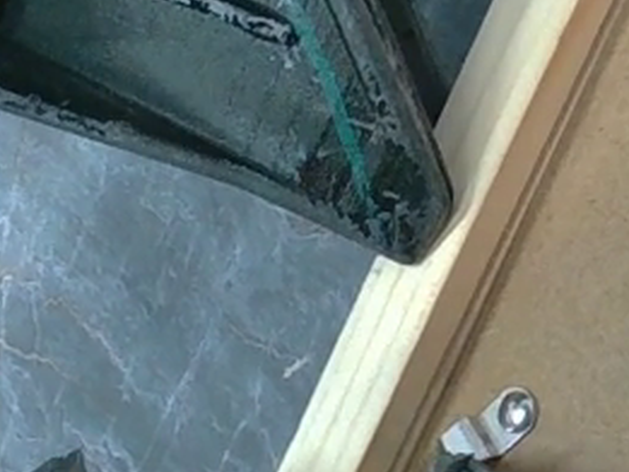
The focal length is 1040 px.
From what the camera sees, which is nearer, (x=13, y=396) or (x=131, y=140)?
(x=131, y=140)

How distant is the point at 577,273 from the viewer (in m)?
0.148

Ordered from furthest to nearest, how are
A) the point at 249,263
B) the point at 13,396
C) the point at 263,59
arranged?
the point at 13,396
the point at 249,263
the point at 263,59

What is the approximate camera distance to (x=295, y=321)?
0.197 m

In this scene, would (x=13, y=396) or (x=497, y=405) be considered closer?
(x=497, y=405)

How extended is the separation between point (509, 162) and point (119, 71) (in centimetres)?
5.7

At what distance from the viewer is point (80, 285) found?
0.819ft

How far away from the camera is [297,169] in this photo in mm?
151

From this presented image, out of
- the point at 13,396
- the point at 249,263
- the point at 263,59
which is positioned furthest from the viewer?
the point at 13,396

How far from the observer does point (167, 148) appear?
0.491 feet

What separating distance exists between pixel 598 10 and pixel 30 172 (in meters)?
0.173

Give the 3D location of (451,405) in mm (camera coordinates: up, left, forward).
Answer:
(-26, -21, 156)

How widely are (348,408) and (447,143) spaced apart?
0.140 feet

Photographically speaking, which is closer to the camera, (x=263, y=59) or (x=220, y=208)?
(x=263, y=59)

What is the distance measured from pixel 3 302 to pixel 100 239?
4.3cm

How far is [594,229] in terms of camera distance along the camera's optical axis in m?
0.148

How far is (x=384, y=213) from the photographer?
0.151m

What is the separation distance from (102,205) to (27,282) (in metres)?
0.034

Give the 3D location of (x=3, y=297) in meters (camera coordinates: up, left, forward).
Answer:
(-0.017, 0.083, 0.274)

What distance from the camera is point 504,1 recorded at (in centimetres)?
15.6

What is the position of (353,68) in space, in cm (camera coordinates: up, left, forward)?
(2.2, -0.5, 14.1)

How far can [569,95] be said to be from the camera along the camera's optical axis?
6.03 inches
